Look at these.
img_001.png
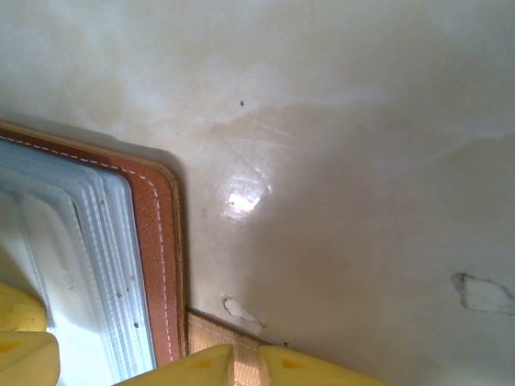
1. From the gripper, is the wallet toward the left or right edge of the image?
left
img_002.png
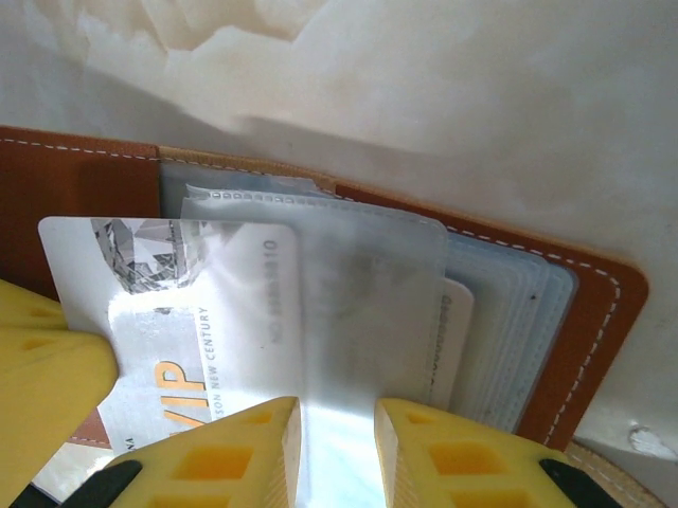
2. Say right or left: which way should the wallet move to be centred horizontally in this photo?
right
